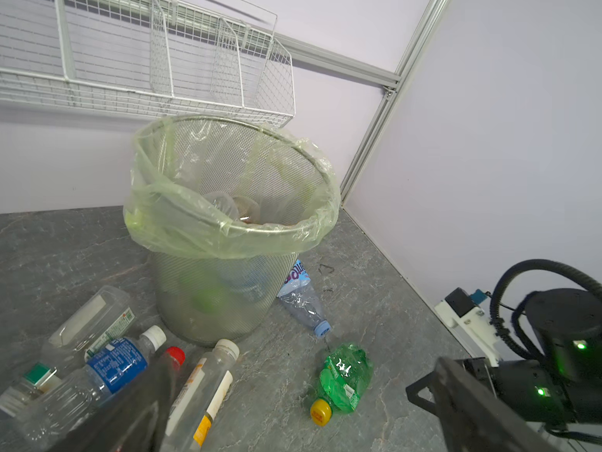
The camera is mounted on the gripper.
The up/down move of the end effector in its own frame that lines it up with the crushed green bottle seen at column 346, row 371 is 335 millimetres down.
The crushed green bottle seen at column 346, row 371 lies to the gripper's right.
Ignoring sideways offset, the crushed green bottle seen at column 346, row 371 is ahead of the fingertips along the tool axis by 245 millimetres.
